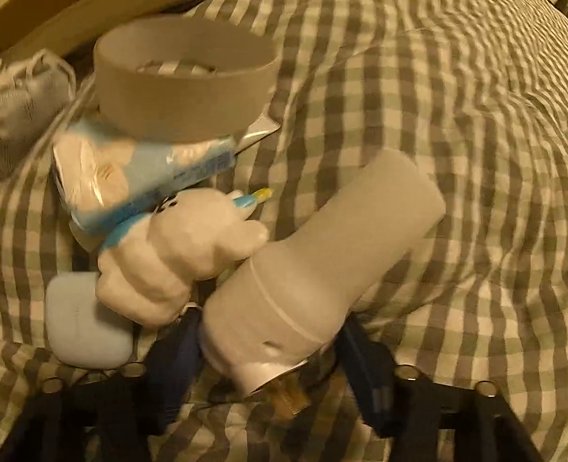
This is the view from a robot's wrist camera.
**Question:** How far back from the lens is the tissue pack seen at x=139, y=173?
1) 5 centimeters 2) 3 centimeters 3) 12 centimeters
**Answer:** 3)

**Question:** What's the as-the-crow-flies distance from the white plush toy seen at x=172, y=258 to the tissue pack seen at x=139, y=173?
1) 7 centimeters 2) 4 centimeters
**Answer:** 2)

**Question:** The white plush toy seen at x=172, y=258: more than 24 centimeters from the lens or not?
1) Yes 2) No
**Answer:** 2)

**Question:** Compared with the frosted white bottle seen at x=318, y=272, is the earbud case seen at x=85, y=323 farther from the camera?
1) No 2) Yes
**Answer:** 2)

**Question:** What distance separates the spot at pixel x=115, y=249 from the camera?
1) 18 centimeters 2) 11 centimeters
**Answer:** 2)

**Question:** distance from camera to the spot at pixel x=334, y=317?
1) 3 centimeters 2) 2 centimeters 3) 6 centimeters 4) 9 centimeters
**Answer:** 4)

